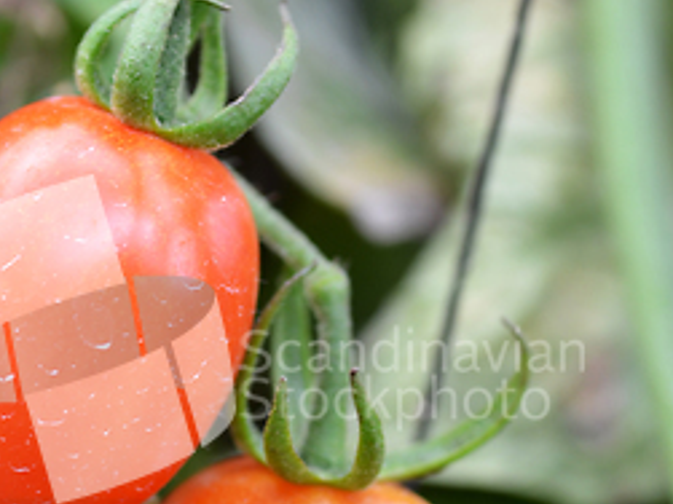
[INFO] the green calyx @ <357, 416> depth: 22.2 centimeters.
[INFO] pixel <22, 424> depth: 20.3 centimeters.
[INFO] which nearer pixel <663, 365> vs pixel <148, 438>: Pixel <148, 438>.
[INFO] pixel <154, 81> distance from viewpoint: 20.8 centimeters.
